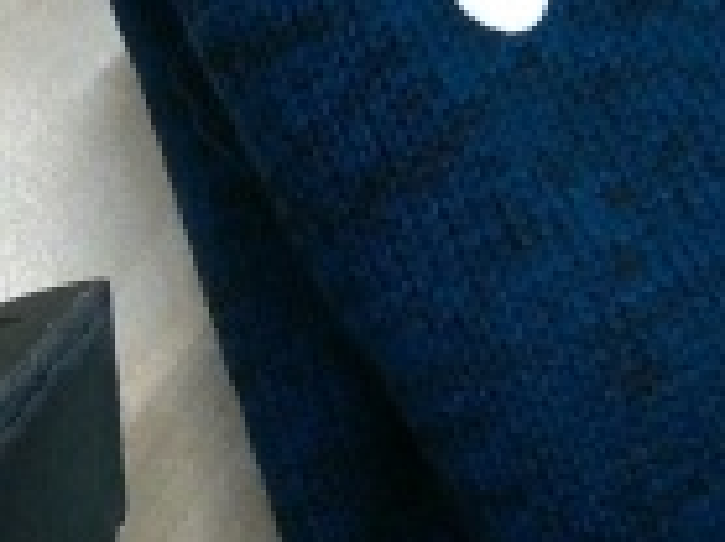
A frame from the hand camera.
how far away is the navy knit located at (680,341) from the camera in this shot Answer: Around 8 cm
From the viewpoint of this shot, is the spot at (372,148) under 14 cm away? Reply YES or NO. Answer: YES
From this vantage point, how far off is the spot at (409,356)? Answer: Around 8 cm
